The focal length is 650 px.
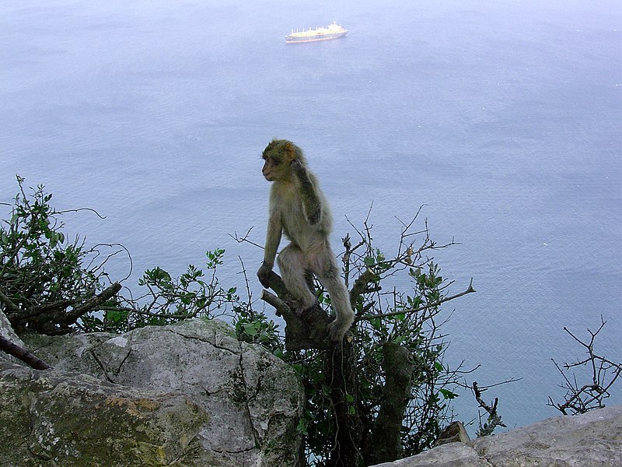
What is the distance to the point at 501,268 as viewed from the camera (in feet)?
16.2

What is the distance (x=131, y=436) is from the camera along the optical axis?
1868mm

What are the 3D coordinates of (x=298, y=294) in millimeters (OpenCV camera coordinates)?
(-63, 318, 3379)

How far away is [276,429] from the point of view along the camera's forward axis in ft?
9.16

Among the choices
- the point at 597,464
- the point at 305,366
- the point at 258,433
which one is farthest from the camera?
the point at 305,366

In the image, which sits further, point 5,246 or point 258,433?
point 5,246

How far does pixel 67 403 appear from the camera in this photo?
1973 mm

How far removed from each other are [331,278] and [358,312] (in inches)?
9.5

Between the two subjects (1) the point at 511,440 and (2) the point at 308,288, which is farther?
(2) the point at 308,288

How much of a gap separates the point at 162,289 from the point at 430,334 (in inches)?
60.5

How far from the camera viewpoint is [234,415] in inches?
112

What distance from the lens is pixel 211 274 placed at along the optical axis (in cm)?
396

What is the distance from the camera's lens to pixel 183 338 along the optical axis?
3.12 metres

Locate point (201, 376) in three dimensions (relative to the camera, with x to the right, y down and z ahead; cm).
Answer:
(-50, 65, 297)

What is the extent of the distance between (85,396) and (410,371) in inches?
61.3

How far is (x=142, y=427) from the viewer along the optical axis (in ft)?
6.15

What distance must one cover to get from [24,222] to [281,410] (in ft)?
6.19

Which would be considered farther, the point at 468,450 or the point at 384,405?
the point at 384,405

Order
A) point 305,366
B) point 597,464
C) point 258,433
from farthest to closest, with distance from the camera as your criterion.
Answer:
point 305,366 → point 258,433 → point 597,464

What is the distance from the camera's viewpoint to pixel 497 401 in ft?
11.4

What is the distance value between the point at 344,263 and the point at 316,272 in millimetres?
156

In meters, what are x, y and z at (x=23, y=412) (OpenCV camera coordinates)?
(-0.90, 0.56, 2.02)

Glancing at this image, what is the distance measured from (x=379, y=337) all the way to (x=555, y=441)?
4.22 ft
